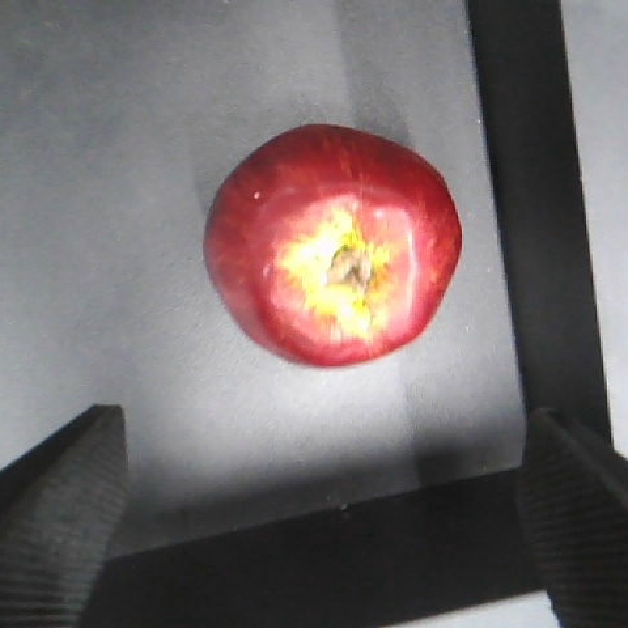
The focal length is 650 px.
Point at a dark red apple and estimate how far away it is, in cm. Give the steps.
Pixel: (332, 245)
Edge pixels: (218, 195), (441, 295)
Span in the image = sqrt((441 - 218)^2 + (295 - 195)^2) = 244 px
True span: about 6.9 cm
Depth = focal length * true span / span in the image = 650 * 6.9 / 244 = 18.4 cm
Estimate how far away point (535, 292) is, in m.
0.23
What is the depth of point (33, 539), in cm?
8.4
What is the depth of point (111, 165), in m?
0.23
